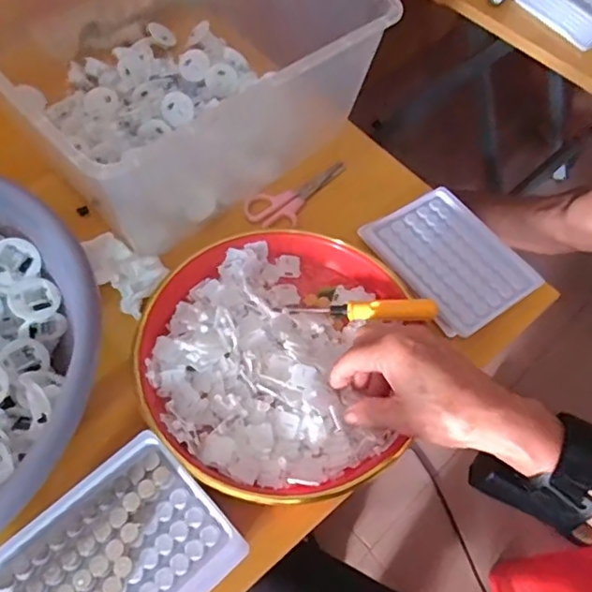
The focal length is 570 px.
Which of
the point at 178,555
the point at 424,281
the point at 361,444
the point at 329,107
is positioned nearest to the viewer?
the point at 178,555

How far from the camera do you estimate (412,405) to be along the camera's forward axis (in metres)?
0.356

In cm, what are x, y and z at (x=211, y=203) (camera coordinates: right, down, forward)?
(-7.7, -8.4, 51.6)

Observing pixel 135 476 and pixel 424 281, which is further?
pixel 424 281

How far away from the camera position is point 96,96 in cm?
56.0

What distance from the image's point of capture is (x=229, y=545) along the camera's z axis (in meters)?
0.358

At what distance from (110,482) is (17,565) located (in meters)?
0.067

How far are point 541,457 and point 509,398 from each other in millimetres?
38

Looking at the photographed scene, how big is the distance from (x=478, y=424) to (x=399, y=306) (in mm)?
134

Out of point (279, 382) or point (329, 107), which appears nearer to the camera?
point (279, 382)

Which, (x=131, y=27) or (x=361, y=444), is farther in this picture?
(x=131, y=27)

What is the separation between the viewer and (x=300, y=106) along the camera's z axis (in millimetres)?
577

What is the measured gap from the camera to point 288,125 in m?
0.569

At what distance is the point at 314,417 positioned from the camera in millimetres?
408

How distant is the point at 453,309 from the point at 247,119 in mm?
267

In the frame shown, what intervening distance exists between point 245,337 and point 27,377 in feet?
0.512

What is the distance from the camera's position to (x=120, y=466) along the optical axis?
0.372 metres

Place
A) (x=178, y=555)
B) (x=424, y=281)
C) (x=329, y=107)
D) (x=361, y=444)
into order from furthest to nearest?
(x=329, y=107), (x=424, y=281), (x=361, y=444), (x=178, y=555)

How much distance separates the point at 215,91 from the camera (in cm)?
58.2

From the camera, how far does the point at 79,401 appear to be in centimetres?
31.9

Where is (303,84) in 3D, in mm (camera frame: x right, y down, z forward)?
(7, -213, 573)

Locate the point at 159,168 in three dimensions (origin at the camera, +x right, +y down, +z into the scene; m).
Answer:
(-0.121, -0.114, 0.505)

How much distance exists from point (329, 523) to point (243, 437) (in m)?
0.518
